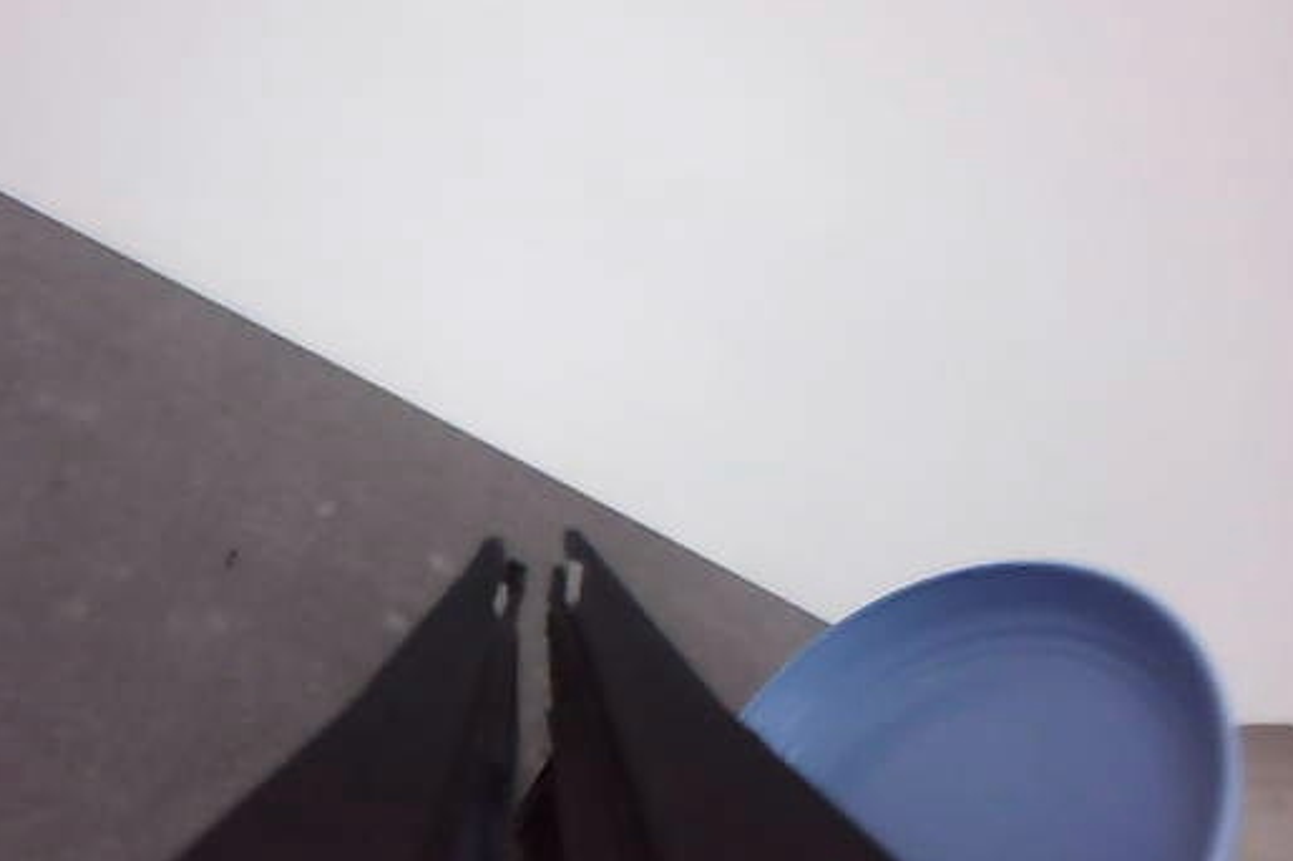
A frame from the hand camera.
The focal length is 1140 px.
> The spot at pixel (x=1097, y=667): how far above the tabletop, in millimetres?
164 mm.
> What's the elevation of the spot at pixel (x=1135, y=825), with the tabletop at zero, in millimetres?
144 mm.
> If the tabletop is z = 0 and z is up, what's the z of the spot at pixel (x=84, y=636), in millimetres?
0 mm.
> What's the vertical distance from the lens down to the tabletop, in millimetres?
252 mm.
